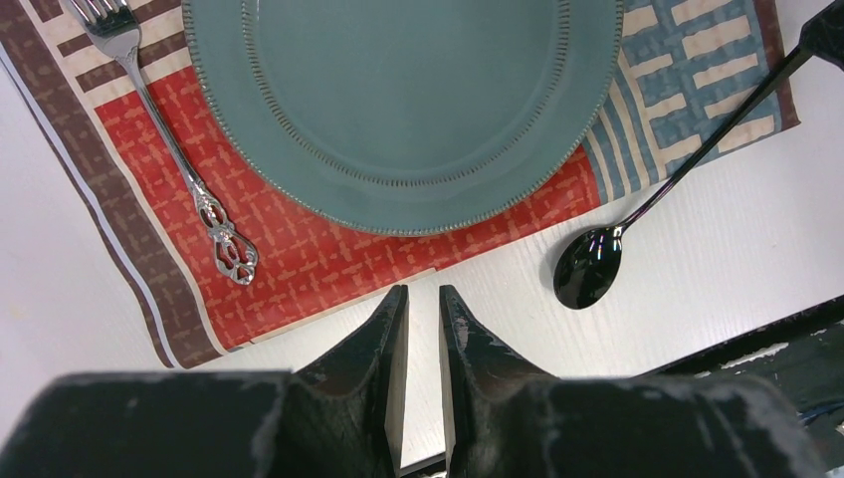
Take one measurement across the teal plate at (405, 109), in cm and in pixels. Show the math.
True size ≈ 20.0 cm
Edges: (215, 118), (593, 118)
Apparent size = 593 - 215 = 378 px
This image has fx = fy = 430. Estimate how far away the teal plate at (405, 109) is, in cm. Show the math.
Depth = focal length × true size / apparent size = 430 × 20.0 / 378 = 22.8 cm
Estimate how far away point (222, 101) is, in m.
0.221
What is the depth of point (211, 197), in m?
0.247
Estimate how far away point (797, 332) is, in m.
0.292
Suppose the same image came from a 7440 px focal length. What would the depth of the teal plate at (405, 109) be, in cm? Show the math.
Depth = focal length × true size / apparent size = 7440 × 20.0 / 378 = 393.7 cm
